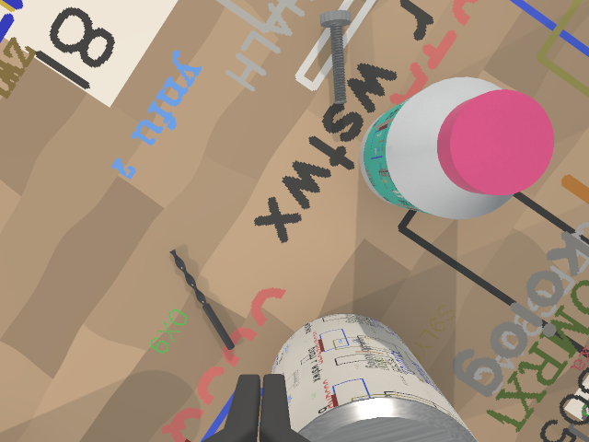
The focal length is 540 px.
Whether the drill bit at x=203, y=301 is to the gripper's right.
no
Could you say whether the bolt at x=337, y=49 or the bottle at x=457, y=148 is closer to the end effector tips?
the bottle
Which way should the end effector shift to line up with the can at x=362, y=386, left or right?
right
The drill bit at x=203, y=301 is how far from the camera? In inches, please.
10 in
Check the distance from my fingertips to the spot at pixel x=350, y=347. In inches, please.
2 in
